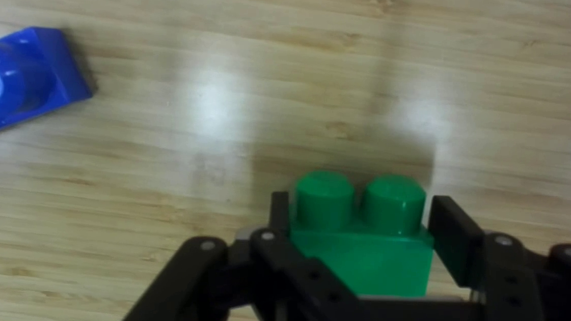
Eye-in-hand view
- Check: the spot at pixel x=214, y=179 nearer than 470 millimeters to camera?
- yep
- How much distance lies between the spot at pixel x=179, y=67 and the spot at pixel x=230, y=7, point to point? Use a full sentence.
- In the real scene, the spot at pixel x=179, y=67 and the spot at pixel x=230, y=7 are separated by 37 millimeters, point to point.
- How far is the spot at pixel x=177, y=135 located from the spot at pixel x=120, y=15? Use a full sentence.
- From the spot at pixel x=177, y=135 to the spot at pixel x=120, y=15 it is 59 millimeters.
